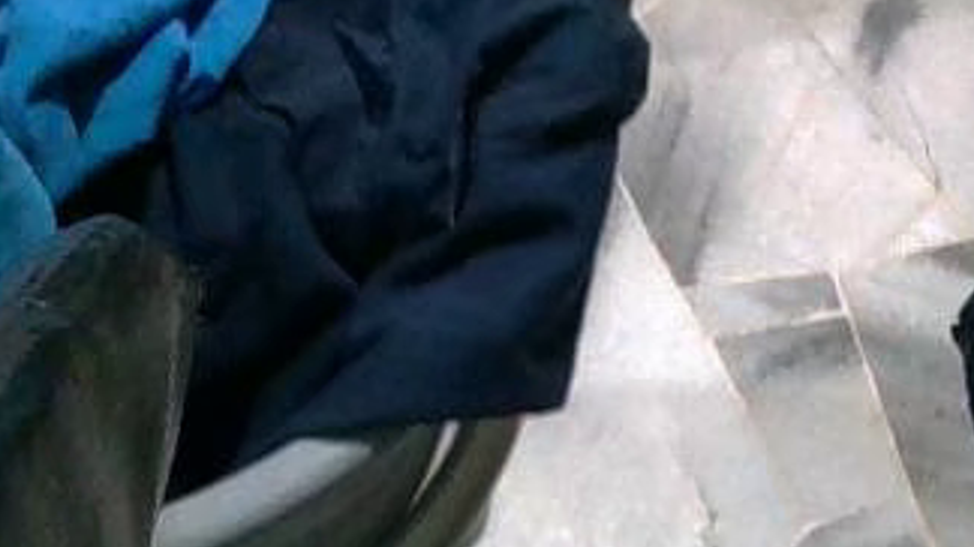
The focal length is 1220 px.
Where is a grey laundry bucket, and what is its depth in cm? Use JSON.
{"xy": [347, 545], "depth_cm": 39.6}
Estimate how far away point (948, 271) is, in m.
1.077
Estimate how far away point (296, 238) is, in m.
0.332
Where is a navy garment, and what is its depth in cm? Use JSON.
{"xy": [389, 193], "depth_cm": 33.5}
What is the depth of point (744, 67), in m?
1.209
